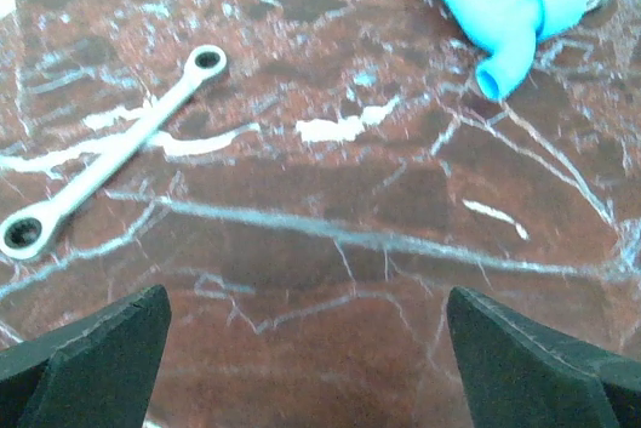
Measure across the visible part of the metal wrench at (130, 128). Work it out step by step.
True span ≈ 13.6 cm
Endpoints: (6, 254), (213, 46)
Span in pixels = √((213 - 6)² + (254 - 46)²) = 293 px
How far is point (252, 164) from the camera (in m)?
0.219
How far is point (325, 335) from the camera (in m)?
0.186
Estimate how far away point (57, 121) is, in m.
0.228
